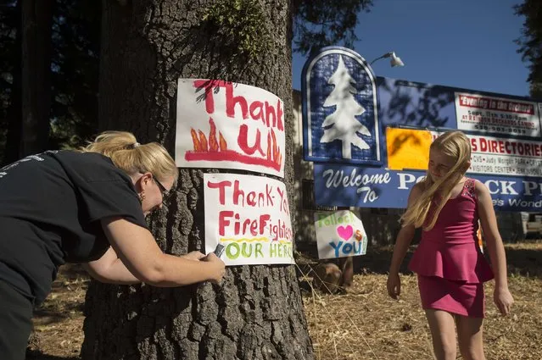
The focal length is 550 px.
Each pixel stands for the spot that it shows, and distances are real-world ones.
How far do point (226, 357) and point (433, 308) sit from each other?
114 cm

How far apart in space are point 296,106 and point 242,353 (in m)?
13.7

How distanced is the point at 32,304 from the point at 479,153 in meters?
7.61

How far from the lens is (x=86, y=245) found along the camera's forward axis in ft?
5.97

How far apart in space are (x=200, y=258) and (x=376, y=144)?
5218 mm

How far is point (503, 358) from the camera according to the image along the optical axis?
4.29 metres

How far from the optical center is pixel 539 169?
28.8ft

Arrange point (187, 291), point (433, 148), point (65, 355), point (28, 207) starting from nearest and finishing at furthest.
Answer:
1. point (28, 207)
2. point (187, 291)
3. point (433, 148)
4. point (65, 355)

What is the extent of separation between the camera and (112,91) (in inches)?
116

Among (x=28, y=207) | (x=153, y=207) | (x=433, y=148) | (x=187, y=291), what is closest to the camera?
(x=28, y=207)

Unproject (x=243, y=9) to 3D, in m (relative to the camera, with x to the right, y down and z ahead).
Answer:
(-0.14, -0.86, 2.78)

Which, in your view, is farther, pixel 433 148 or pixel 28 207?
pixel 433 148

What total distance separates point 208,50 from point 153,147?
0.85m

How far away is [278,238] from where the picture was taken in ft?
9.39

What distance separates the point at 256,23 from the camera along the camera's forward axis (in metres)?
2.80

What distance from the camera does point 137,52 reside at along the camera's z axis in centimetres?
281

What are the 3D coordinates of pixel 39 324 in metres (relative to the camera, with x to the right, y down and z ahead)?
(-2.48, 1.55, 5.88)

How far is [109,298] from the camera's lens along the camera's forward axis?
106 inches

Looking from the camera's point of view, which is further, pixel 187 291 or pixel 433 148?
pixel 433 148

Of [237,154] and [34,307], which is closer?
[34,307]

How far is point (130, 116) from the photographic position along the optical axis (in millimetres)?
2811

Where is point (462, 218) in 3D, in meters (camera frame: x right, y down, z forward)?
(1.06, 0.21, 3.02)

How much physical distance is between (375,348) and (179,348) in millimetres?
2453
